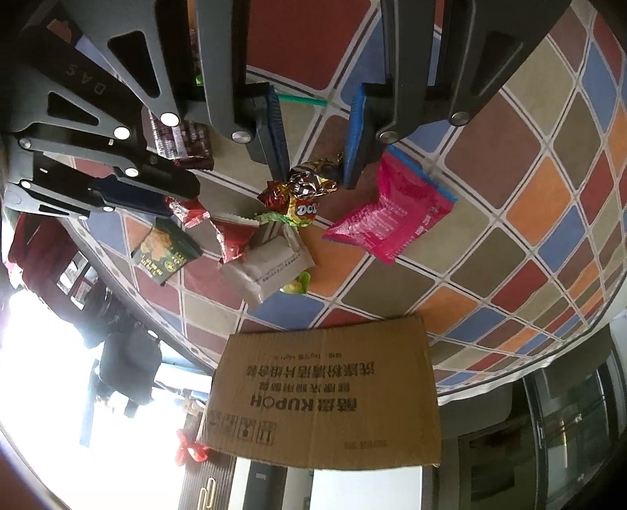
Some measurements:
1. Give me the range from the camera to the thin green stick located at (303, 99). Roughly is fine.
roughly 115 mm
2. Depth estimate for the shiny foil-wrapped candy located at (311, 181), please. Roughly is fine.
roughly 114 mm
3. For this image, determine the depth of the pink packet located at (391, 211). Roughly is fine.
roughly 127 mm
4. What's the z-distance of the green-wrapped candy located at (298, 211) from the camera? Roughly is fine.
roughly 136 mm
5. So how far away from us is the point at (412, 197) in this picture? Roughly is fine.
roughly 125 mm
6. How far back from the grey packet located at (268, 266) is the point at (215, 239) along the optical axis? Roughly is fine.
roughly 31 mm
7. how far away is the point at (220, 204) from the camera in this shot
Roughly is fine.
roughly 166 mm
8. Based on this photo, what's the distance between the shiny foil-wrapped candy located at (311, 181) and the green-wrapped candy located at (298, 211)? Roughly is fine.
roughly 27 mm
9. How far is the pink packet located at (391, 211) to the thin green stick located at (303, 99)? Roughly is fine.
roughly 78 mm
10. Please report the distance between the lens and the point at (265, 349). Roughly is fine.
roughly 239 mm
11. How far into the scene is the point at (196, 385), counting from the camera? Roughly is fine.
roughly 1969 mm
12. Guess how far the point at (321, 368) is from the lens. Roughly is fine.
roughly 203 mm
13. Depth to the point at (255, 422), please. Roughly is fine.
roughly 169 mm
